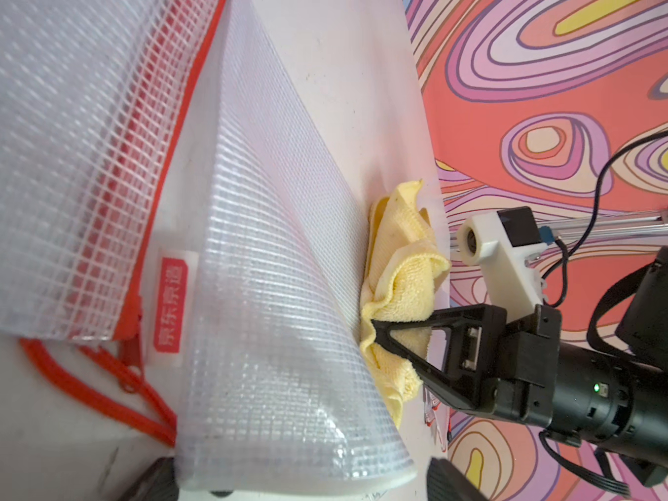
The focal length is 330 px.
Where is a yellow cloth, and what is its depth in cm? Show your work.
Location: (401, 266)
Edges: (360, 297), (432, 307)
Size in the image = sqrt((432 - 360)**2 + (307 - 297)**2) = 73 px
True size ~ 5.0 cm
Depth = focal length * true size / size in the image = 330 * 5.0 / 73 = 22.6 cm
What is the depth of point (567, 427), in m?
0.204
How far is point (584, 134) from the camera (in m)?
0.572
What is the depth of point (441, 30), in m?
0.462
